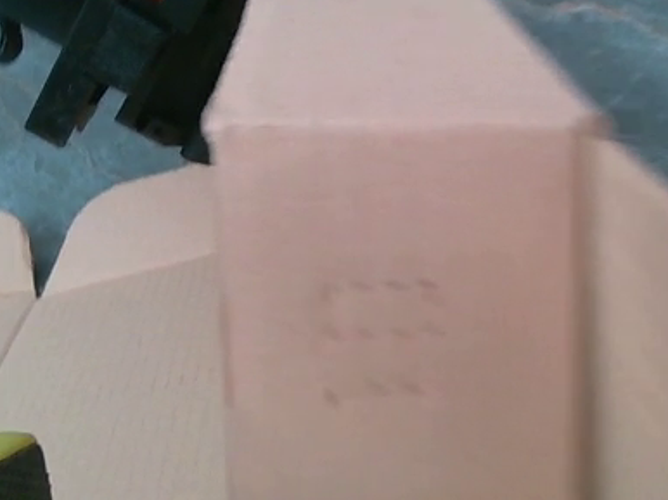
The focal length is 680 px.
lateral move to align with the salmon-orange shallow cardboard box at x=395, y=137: Right 0.2 cm
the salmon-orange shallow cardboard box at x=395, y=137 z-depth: 6.4 cm
